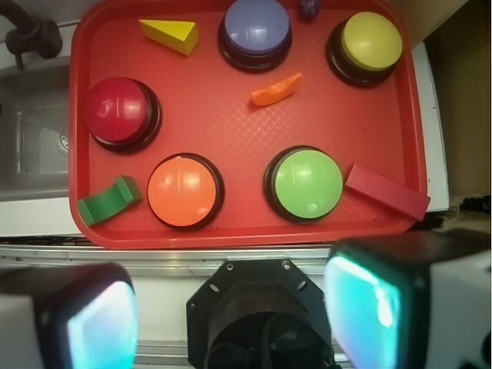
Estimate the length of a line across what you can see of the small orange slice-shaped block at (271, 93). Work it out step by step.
True size ≈ 6.0 cm
Endpoints: (252, 102), (300, 81)
Apparent size = √((300 − 252)² + (102 − 81)²) = 52 px
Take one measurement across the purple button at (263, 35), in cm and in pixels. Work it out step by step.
True size ≈ 8.1 cm
Endpoints: (219, 35), (290, 35)
Apparent size = 290 − 219 = 71 px
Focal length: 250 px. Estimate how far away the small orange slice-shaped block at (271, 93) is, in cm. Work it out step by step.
Depth = focal length × true size ÷ apparent size = 250 × 6.0 ÷ 52 = 28.8 cm
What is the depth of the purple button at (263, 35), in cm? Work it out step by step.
Depth = focal length × true size ÷ apparent size = 250 × 8.1 ÷ 71 = 28.5 cm
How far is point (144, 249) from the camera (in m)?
0.285
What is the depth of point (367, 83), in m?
0.291
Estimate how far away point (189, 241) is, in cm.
27.9
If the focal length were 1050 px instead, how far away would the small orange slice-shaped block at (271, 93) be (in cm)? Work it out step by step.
Depth = focal length × true size ÷ apparent size = 1050 × 6.0 ÷ 52 = 121.2 cm
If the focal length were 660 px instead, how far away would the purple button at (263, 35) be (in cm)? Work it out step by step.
Depth = focal length × true size ÷ apparent size = 660 × 8.1 ÷ 71 = 75.3 cm
